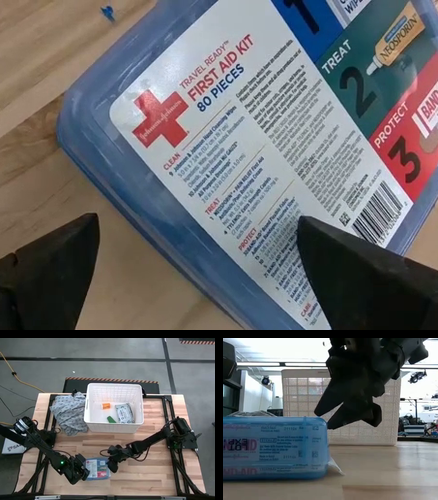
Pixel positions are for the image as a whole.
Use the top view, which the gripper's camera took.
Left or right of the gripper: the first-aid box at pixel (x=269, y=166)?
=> right
